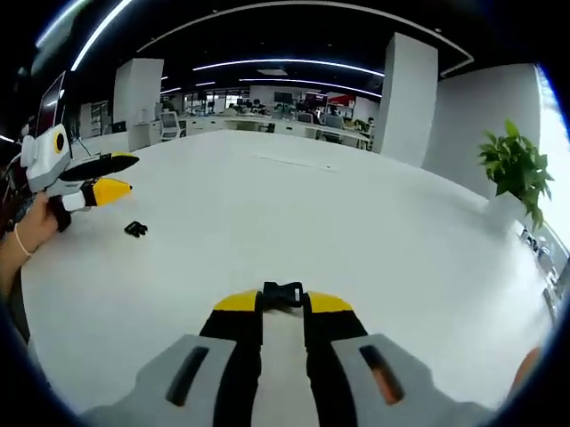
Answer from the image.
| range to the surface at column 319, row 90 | 4.81 metres |
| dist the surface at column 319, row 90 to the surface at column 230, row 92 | 2.74 metres |
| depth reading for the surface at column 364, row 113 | 4.78 metres |
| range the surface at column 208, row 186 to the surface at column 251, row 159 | 0.20 metres |
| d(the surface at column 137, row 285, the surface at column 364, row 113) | 6.15 metres |
